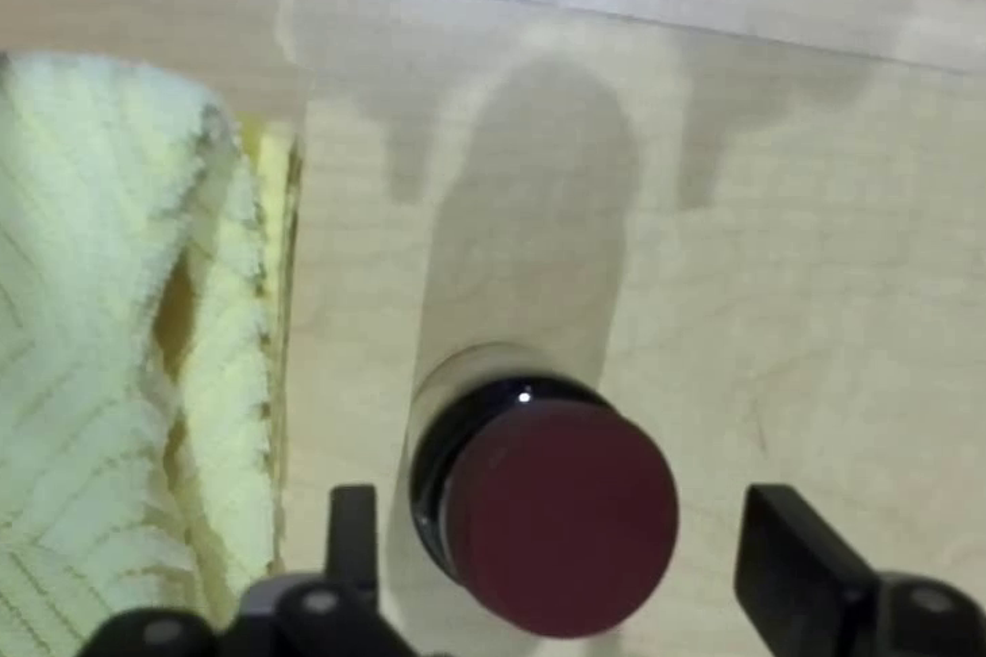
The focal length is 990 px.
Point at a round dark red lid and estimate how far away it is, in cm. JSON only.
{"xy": [562, 502], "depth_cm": 16.3}
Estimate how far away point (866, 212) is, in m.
0.244
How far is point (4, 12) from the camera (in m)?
0.237
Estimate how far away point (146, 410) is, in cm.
19.3
